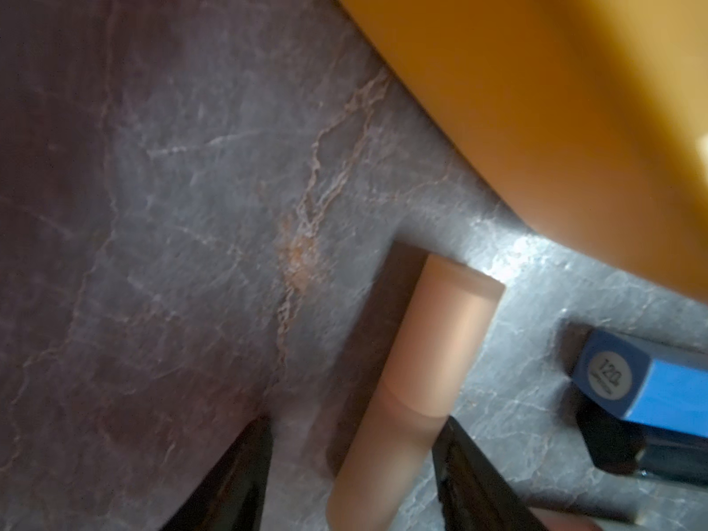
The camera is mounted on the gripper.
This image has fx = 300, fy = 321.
Estimate depth: pixel [401, 283]. Answer in mm. Digits only.

89

How far off is pixel [4, 175] from whoever took this picture in mm? Digits only.

73

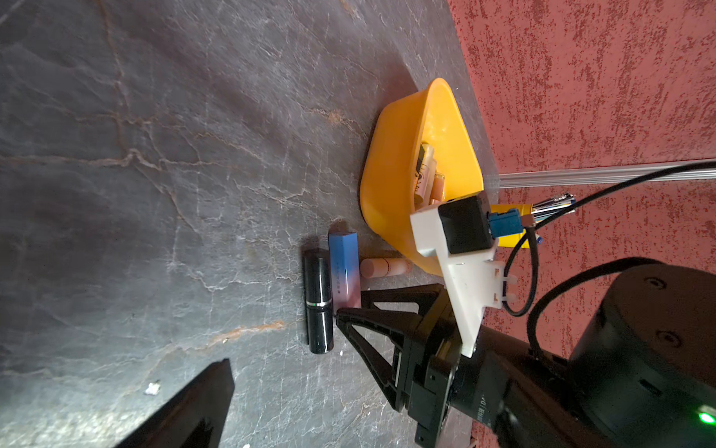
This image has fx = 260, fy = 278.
Estimate depth: pixel [634, 155]. Answer in mm. Digits only.

687

How far off is pixel [231, 248] from whoever took this picture in mm? Digits only.

164

